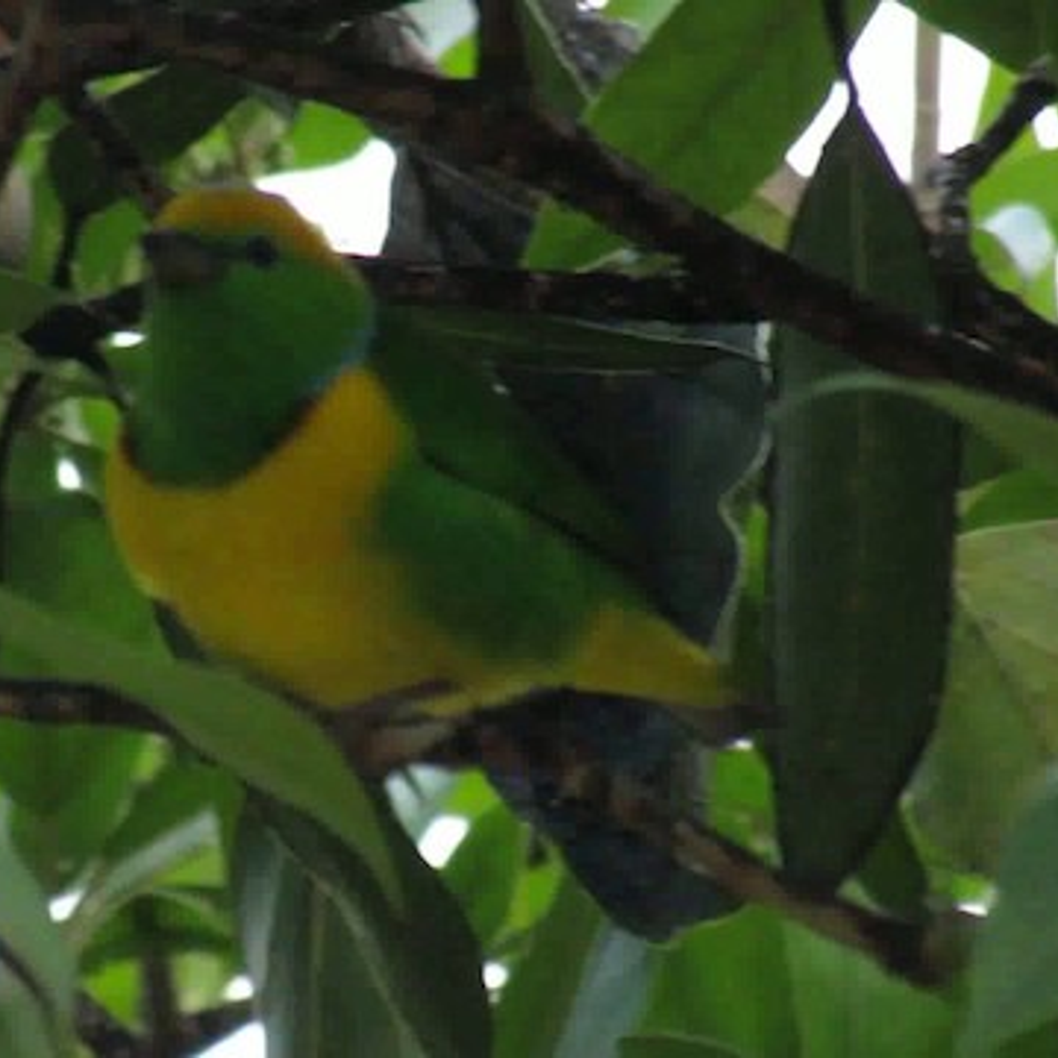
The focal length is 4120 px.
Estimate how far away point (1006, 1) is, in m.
0.428
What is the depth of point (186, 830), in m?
0.545
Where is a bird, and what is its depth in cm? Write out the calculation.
Position in the image: (368, 501)
Opposite edges: (145, 260), (727, 906)
Apparent span = sqrt((727 - 145)^2 + (906 - 260)^2) = 870 px
Real span: about 10.5 cm
Depth = focal length * real span / apparent span = 4120 * 10.5 / 870 = 49.7 cm
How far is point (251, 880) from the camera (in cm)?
47.3
